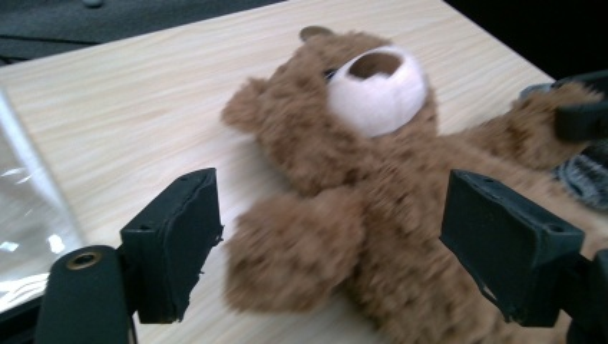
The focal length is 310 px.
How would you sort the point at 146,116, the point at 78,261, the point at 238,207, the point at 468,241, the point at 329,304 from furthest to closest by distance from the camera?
the point at 146,116 → the point at 238,207 → the point at 329,304 → the point at 468,241 → the point at 78,261

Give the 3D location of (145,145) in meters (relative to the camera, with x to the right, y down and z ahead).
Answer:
(-0.136, -0.023, 0.266)

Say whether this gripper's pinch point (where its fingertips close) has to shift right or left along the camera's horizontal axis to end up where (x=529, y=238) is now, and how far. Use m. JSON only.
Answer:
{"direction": "right", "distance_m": 0.039}

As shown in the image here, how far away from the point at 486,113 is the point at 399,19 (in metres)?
0.188

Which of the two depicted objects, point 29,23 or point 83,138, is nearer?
point 83,138

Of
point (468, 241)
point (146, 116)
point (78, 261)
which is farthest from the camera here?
point (146, 116)

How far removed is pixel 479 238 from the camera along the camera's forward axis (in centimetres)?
8.3

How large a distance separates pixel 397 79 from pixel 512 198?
120 millimetres

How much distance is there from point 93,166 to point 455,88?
386 mm

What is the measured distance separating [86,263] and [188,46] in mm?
333

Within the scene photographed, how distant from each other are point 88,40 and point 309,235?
4.798 ft

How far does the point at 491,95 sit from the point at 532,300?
14.94 inches

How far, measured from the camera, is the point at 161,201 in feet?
0.253

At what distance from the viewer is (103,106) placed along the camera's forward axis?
11.07 inches

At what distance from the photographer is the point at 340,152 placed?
0.620 feet

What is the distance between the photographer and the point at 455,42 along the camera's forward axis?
0.430 m

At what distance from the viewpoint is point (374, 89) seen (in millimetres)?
181

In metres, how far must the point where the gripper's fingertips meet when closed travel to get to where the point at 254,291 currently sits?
0.069

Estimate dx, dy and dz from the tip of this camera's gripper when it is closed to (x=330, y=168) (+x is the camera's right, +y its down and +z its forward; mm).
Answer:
(7, -10, 79)

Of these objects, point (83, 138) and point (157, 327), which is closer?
point (157, 327)

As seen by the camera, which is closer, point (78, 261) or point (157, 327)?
point (78, 261)

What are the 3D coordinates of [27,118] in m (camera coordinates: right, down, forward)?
(-0.235, -0.046, 0.263)

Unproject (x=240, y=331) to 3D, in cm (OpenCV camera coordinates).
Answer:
(-4.2, 10.4, 20.2)

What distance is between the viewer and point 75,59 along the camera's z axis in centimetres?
30.7

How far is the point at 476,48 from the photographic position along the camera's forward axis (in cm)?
43.1

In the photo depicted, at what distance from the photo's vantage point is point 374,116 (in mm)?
184

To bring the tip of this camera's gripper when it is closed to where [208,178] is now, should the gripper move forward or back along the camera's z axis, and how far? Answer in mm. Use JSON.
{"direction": "back", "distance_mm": 22}
